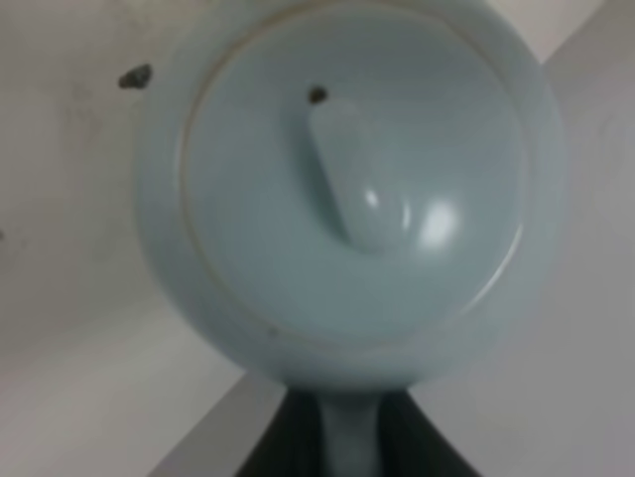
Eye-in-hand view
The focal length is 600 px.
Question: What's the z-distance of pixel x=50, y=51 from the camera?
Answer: I'd estimate 16.4 cm.

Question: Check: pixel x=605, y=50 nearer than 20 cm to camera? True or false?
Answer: false

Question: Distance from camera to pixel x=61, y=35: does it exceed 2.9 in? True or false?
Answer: true

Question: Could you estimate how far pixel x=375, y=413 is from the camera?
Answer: The camera is 10.6 cm from pixel x=375, y=413.

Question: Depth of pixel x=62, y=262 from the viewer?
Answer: It's about 21.5 cm away.

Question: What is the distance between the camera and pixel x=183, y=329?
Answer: Depth: 29.0 cm.

